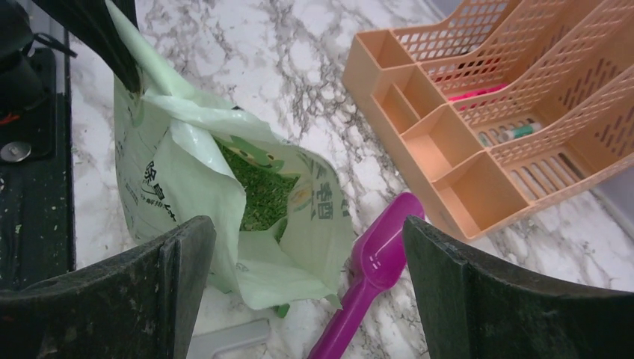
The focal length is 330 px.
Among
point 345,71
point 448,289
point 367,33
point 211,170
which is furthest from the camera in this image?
point 345,71

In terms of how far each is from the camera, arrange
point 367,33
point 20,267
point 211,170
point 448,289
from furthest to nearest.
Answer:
point 367,33, point 20,267, point 211,170, point 448,289

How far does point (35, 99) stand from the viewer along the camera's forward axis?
41.0 cm

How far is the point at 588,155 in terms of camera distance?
52.3 centimetres

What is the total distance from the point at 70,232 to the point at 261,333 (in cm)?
23.4

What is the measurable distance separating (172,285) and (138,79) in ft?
0.504

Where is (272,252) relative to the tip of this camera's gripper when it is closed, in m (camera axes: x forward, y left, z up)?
(0.127, 0.034, -0.041)

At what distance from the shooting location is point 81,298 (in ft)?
0.221

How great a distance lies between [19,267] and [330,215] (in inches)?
13.19

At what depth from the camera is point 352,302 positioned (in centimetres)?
32.1

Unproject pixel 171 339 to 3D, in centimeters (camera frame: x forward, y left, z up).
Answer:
(10.7, 4.9, -5.3)

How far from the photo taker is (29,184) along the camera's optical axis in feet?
1.199

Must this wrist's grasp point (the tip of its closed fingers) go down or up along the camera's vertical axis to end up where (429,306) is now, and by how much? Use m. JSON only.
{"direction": "down", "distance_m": 0.025}

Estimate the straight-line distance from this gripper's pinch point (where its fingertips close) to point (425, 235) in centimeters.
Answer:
5.4

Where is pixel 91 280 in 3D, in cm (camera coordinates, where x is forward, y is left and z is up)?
(7.5, 5.3, -2.3)

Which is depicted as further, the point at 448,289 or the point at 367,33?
the point at 367,33

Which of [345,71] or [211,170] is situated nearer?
[211,170]

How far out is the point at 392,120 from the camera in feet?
1.618

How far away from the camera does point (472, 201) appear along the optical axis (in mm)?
436

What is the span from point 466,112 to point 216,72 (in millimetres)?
384

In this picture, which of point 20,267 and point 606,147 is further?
point 606,147

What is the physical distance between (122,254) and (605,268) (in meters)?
0.580

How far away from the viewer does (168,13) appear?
56.5 centimetres

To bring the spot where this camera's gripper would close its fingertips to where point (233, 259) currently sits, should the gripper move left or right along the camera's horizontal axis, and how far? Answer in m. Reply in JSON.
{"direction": "left", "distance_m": 0.035}

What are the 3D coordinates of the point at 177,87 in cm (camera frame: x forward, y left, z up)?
(16.5, 7.2, 4.8)

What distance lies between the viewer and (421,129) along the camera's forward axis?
1.497 feet

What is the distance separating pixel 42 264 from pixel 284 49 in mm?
454
